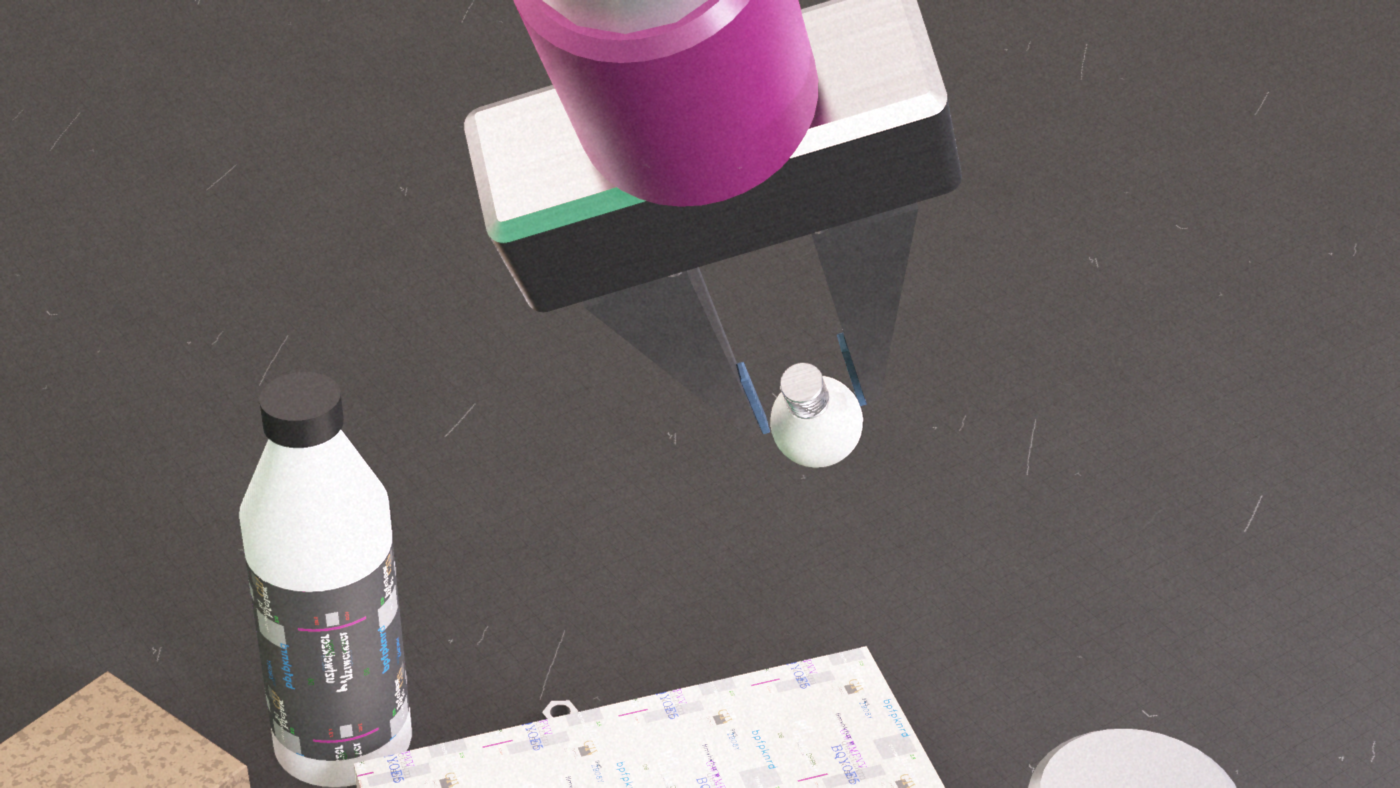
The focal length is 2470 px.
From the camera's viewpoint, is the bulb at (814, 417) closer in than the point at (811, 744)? yes
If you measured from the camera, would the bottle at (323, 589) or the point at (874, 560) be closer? The bottle at (323, 589), I think.
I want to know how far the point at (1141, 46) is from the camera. 148.6 cm or so.
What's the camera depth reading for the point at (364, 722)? That's 98.2 cm.
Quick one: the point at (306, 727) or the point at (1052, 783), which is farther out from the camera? the point at (306, 727)
